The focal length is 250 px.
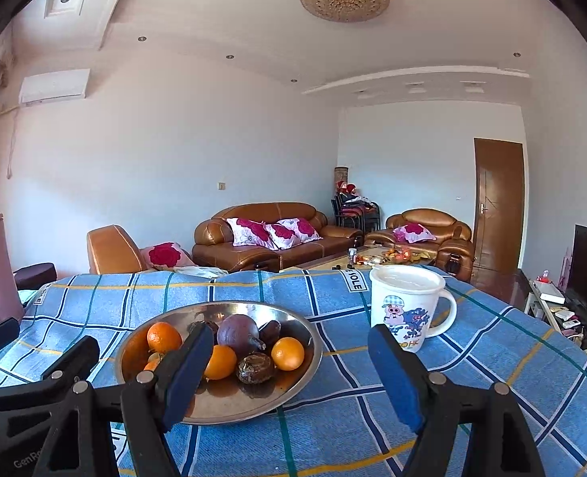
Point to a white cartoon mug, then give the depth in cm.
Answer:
(407, 306), 24.7 cm

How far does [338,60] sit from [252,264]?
2924mm

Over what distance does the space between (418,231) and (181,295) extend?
10.813 feet

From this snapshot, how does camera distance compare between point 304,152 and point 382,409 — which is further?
point 304,152

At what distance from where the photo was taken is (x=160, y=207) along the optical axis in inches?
92.23

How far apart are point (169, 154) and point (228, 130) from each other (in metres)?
0.86

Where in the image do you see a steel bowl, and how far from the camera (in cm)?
(227, 305), 35.1 cm

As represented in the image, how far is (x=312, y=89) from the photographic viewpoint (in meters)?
3.64

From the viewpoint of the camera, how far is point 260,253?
2.22 metres

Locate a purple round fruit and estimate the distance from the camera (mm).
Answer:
(239,330), 256 mm

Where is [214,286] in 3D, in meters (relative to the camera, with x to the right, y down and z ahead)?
(-0.124, 0.074, 0.367)

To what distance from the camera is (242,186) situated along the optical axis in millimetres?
3114

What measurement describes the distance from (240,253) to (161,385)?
2147 millimetres

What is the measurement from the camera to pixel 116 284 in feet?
1.14

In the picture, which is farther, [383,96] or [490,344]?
[383,96]

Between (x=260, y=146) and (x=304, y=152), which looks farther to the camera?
(x=304, y=152)

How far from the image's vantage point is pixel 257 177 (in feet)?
10.76

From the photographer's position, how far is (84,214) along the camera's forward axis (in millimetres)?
1726

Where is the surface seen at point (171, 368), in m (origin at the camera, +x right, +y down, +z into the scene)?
(-0.045, 0.047, 0.074)

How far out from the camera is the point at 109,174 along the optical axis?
1.89m
